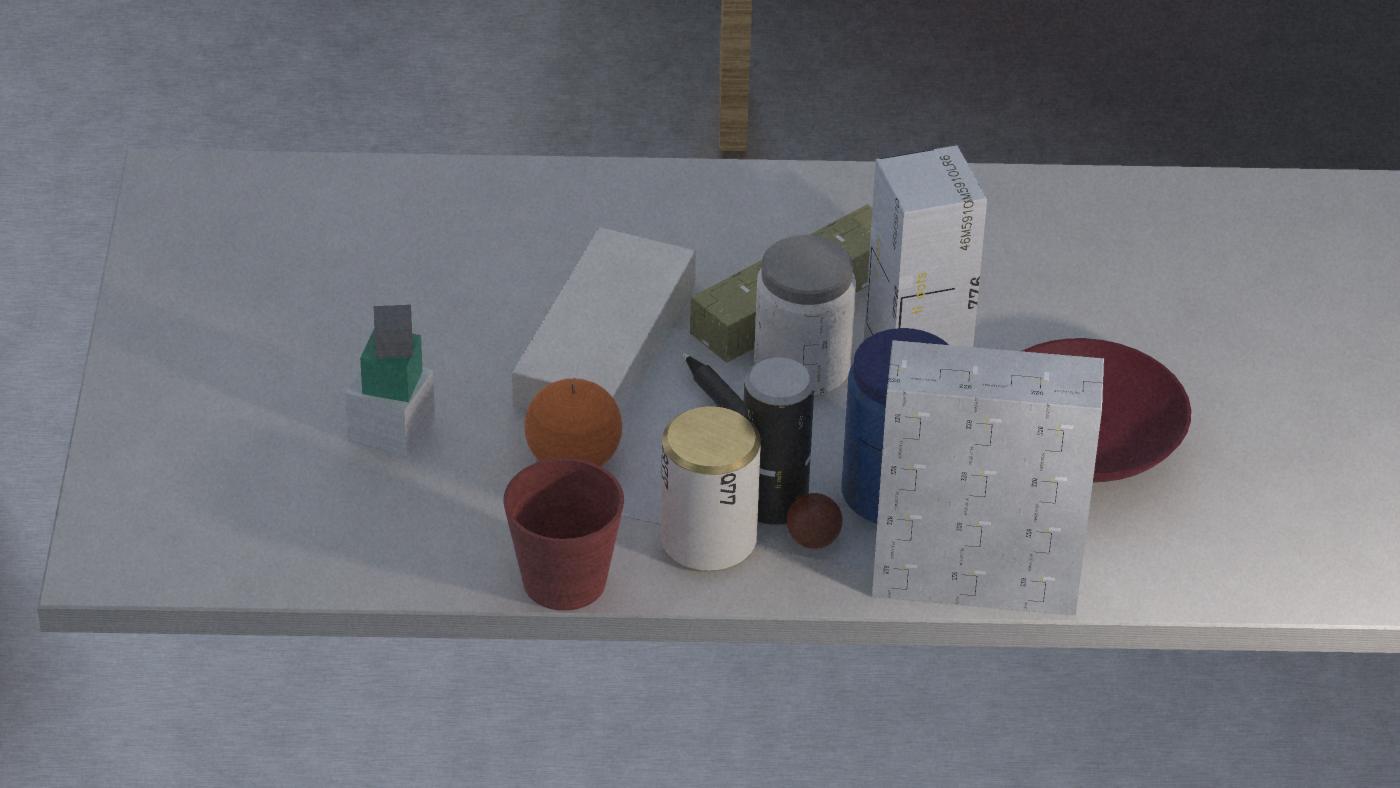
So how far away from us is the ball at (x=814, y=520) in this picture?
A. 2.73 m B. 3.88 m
A.
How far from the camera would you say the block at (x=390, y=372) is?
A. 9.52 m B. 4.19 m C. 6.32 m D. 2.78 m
D.
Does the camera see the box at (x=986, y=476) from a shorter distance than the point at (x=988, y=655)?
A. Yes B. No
A.
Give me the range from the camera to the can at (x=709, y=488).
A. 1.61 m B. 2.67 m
B.
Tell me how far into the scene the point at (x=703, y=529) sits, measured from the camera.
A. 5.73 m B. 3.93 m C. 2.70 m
C.
